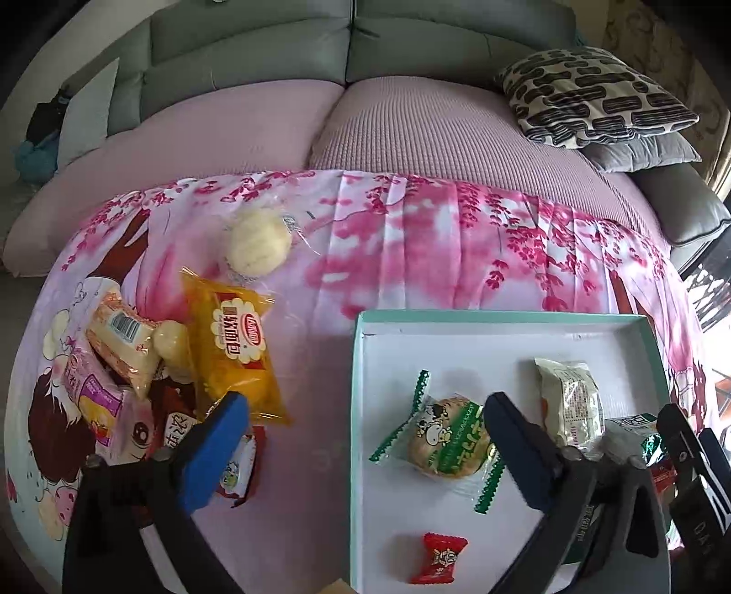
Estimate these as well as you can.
Which one is less deep in the scene, the pink cherry-blossom cloth @ (433, 237) or the pale cream sachet @ (569, 401)?
A. the pink cherry-blossom cloth B. the pale cream sachet
B. the pale cream sachet
Looking at this photo, what's the depth of the green-and-white zigzag-edged wrapper @ (445, 441)?
A. 242 millimetres B. 140 millimetres
B. 140 millimetres
Which is farther from the spot the photo was taken from, the spot at pixel (585, 179) or the barcode @ (125, 326)?
A. the spot at pixel (585, 179) B. the barcode @ (125, 326)
A. the spot at pixel (585, 179)
Relative to the yellow-orange soft-bread packet @ (235, 352), how far back does the spot at pixel (479, 110) sit?
A. 126 millimetres B. 254 millimetres
B. 254 millimetres
Pick the nearer of the spot at pixel (172, 416) and the spot at pixel (415, 148).
A. the spot at pixel (415, 148) B. the spot at pixel (172, 416)
B. the spot at pixel (172, 416)
So how far away from us is the spot at pixel (301, 315) in this picture?
A. 671 millimetres B. 369 millimetres C. 203 millimetres D. 112 millimetres
C. 203 millimetres
Estimate depth: the spot at pixel (416, 406).
A. 163 millimetres B. 353 millimetres
A. 163 millimetres
Please estimate how far the green-and-white zigzag-edged wrapper @ (445, 441) lies from the yellow-orange soft-bread packet @ (235, 352).
A. 65 millimetres B. 34 millimetres C. 126 millimetres
C. 126 millimetres
